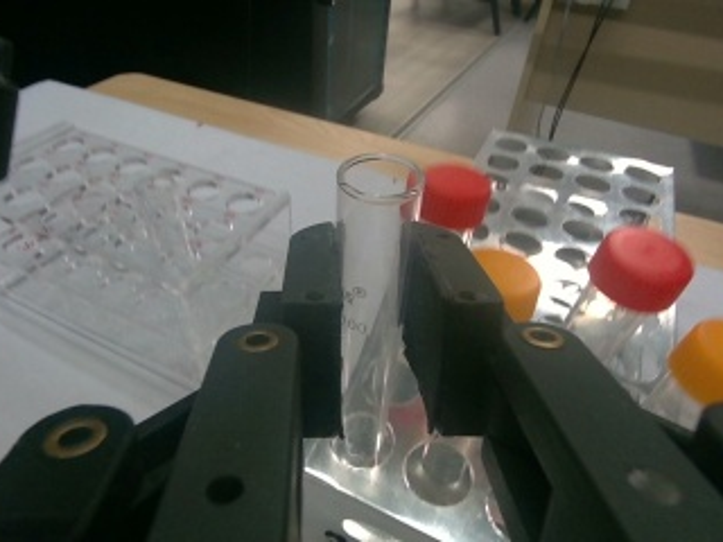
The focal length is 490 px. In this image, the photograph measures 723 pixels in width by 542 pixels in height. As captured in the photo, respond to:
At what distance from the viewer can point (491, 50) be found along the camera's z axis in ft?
9.46

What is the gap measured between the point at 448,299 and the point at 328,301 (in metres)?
0.02

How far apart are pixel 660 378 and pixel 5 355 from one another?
28.2cm

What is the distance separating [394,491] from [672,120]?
1504 millimetres

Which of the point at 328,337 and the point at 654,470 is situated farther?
the point at 328,337

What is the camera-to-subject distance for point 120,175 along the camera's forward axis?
0.812 ft

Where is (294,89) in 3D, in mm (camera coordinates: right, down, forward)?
(-203, -550, 1475)

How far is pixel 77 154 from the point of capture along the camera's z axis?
259 millimetres

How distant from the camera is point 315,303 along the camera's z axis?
0.07 metres

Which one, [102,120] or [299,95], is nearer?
[102,120]

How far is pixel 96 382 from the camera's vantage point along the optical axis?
0.767 feet

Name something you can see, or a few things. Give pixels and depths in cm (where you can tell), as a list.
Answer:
- uncapped glass tube [369,296]
- metal rack [581,193]: 25.4 cm

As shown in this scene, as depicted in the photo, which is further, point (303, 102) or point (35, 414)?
point (303, 102)

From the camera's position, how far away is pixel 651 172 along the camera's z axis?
0.897 feet

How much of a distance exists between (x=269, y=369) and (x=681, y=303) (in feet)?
1.05

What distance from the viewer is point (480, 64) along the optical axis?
269.3 cm

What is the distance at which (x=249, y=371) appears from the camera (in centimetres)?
6.4

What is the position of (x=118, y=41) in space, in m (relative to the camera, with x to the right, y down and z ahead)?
(-0.586, -0.554, 1.147)
